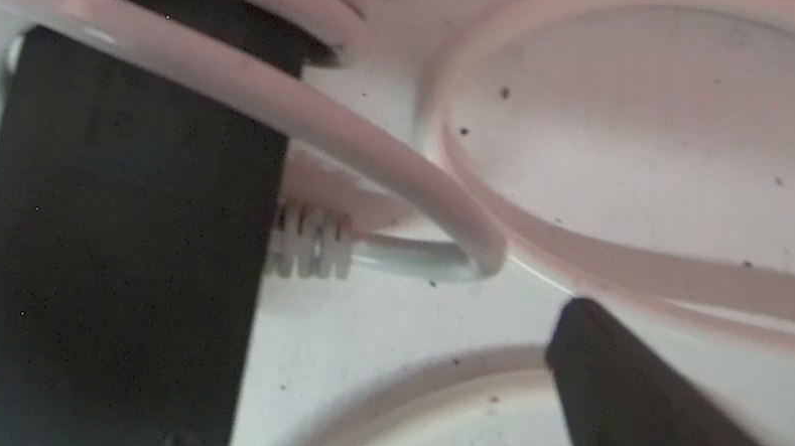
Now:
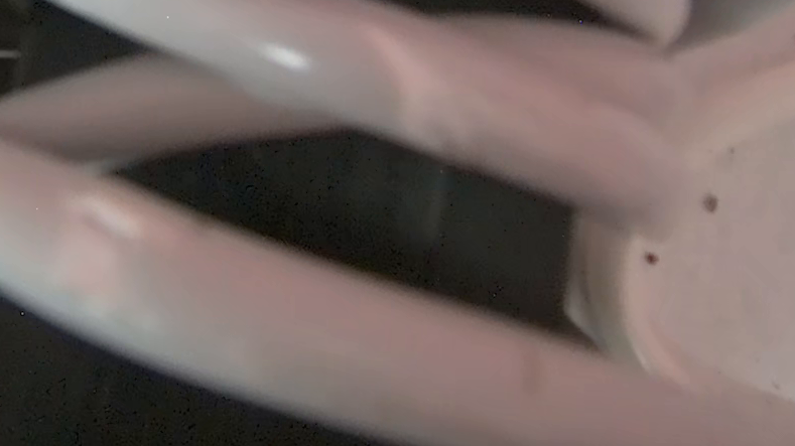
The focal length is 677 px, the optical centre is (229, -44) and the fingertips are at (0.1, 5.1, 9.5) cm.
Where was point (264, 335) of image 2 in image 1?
[141, 40]
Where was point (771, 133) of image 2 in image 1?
[538, 36]
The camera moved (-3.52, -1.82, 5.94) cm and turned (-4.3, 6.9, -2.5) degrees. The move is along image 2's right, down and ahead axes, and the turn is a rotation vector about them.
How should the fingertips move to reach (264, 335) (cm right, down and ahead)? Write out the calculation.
Match in image 1: (141, 40)
Lens distortion: small
Corrected for the turn = (141, 40) rotated by (4.3, -6.9, 2.5) degrees = (55, -16)
Parallax in y = -16 - 335 = -351 px
Pixels from centre = -16 - (-44) = 28 px
Depth = (focal length * move down - pixels from centre * move ahead) / parallax = (677 * (-1.82) - 28 * 5.94) / (-351) = (-1232.14 - 166.32) / (-351) = -1398.46 / (-351) = 4.0 cm
Right of the camera = (x - centre x) * depth / focal length = (264 - 229) * 4.0 / 677 = 0.2 cm
Down from the camera = (y - centre y) * depth / focal length = (335 - (-44)) * 4.0 / 677 = 2.2 cm
Offset = (right, down, depth) - fingertips = (0.2, 2.2, 4.0) - (0.1, 5.1, 9.5) = (0.1, -2.9, -5.5) cm
Between the fingers? no
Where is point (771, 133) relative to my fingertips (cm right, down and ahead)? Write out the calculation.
Match in image 1: (538, 36)
Lens distortion: small
Corrected for the turn = (538, 36) rotated by (4.3, -6.9, 2.5) degrees = (440, -7)
Parallax in x = 440 - 771 = -331 px
Pixels from centre = 440 - 229 = 211 px
Depth = (focal length * move right - pixels from centre * move ahead) / parallax = (677 * (-3.52) - 211 * 5.94) / (-331) = (-2383.04 - 1253.34) / (-331) = -3636.38 / (-331) = 11.0 cm
Right of the camera ≈ 8.8 cm
Down from the camera ≈ 2.7 cm
Offset = (right, down, depth) - fingertips = (8.8, 2.7, 11.0) - (0.1, 5.1, 9.5) = (8.7, -2.4, 1.5) cm
Between the fingers? no
